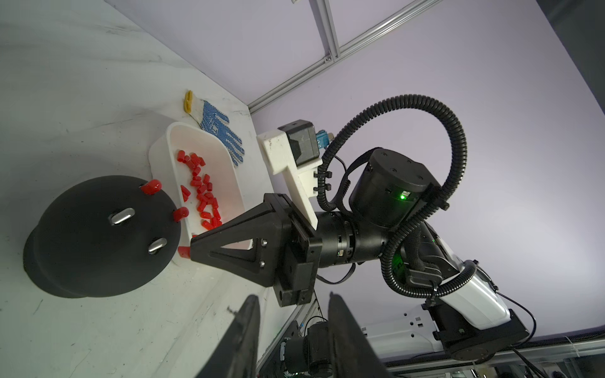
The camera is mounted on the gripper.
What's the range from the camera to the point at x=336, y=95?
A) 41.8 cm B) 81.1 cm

B

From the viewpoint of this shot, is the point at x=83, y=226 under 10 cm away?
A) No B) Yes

A

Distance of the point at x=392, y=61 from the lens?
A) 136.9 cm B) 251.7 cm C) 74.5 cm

C

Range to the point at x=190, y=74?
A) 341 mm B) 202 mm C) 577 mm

C

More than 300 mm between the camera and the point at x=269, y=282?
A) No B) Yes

A

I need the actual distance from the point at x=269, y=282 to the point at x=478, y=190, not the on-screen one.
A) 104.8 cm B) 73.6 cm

B

